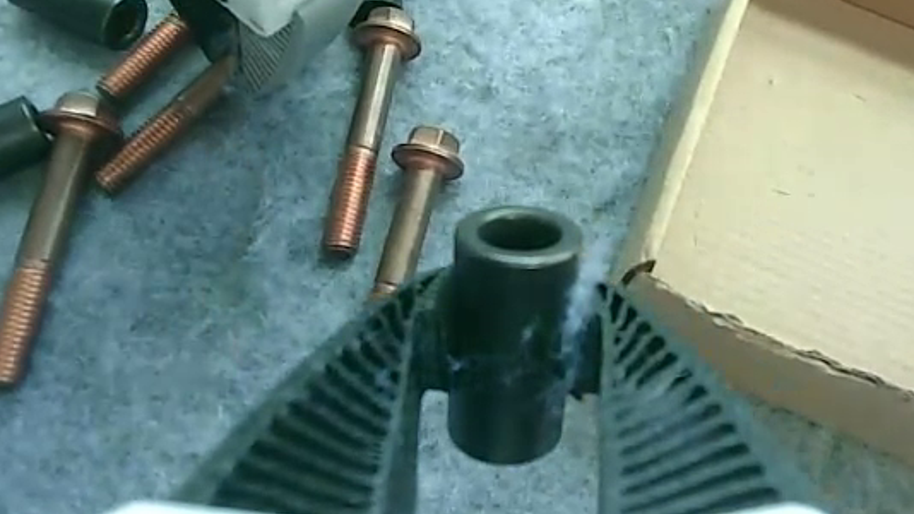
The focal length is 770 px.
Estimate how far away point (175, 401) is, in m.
0.186
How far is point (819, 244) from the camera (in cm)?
23.2
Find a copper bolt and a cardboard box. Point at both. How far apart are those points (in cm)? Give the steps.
Copper bolt: at (387, 40), depth ~ 22.9 cm
Cardboard box: at (860, 221), depth ~ 23.8 cm
Offset in the image plane ~ 15.4 cm
Depth offset = 23.8 - 22.9 = 0.9 cm
Distance = sqrt(offset in the image plane**2 + depth offset**2) = sqrt(15.4**2 + 0.9**2) = 15.4 cm
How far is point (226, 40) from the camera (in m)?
0.214
